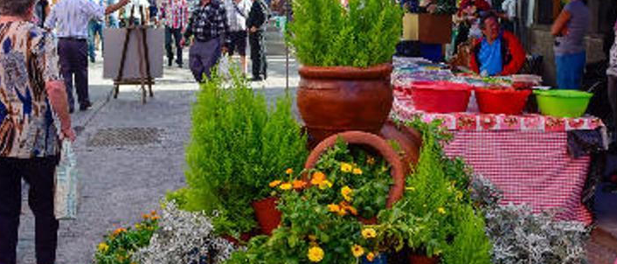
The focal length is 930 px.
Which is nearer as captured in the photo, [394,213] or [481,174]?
[394,213]

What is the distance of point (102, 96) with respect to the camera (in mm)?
15436

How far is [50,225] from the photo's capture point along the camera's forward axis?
5.38 meters

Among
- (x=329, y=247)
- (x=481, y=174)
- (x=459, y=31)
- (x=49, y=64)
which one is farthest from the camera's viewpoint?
(x=459, y=31)

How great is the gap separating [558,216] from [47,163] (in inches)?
143

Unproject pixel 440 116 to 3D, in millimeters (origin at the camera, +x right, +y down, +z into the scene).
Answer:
(929, -107, 6466)

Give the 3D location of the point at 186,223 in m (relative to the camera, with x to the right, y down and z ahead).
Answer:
(-0.58, 0.44, 4.43)

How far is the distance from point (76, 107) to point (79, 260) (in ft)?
25.9

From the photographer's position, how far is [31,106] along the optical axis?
505cm

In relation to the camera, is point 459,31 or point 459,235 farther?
point 459,31

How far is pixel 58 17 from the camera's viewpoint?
1316 centimetres

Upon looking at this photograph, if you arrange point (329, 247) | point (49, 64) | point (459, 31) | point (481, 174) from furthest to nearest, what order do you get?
point (459, 31) > point (481, 174) > point (49, 64) > point (329, 247)

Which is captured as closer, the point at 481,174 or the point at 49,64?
the point at 49,64

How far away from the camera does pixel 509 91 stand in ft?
21.7

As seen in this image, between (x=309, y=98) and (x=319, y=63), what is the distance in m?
0.18

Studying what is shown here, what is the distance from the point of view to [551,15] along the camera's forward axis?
1656 centimetres

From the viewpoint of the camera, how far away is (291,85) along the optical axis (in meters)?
16.7

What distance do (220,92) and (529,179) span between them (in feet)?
9.77

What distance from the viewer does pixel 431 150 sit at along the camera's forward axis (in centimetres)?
461

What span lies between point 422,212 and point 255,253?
80 centimetres

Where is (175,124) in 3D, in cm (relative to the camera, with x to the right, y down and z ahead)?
(-174, -10, 1220)

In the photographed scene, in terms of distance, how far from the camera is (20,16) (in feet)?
16.7

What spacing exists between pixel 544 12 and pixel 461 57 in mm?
6344
